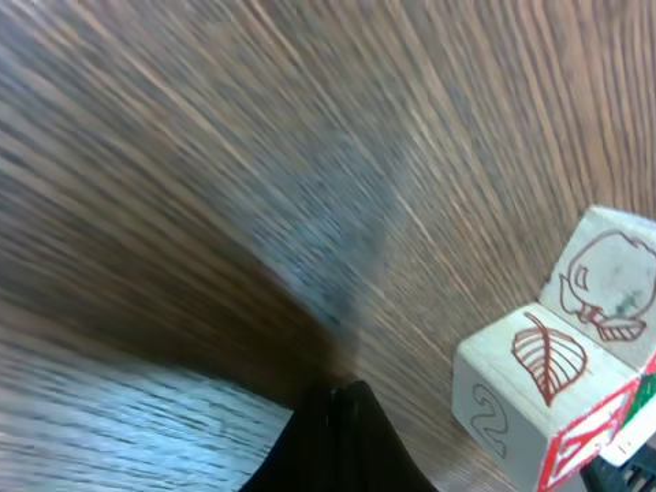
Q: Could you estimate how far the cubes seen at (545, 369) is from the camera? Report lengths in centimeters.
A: about 10.0 centimeters
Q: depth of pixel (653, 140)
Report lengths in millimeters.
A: about 109 millimeters
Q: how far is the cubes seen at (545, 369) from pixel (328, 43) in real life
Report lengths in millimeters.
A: about 85 millimeters
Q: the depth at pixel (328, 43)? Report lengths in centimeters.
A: about 6.1 centimeters
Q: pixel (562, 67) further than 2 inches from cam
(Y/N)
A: Y
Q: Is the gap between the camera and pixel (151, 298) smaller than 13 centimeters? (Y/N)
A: Y
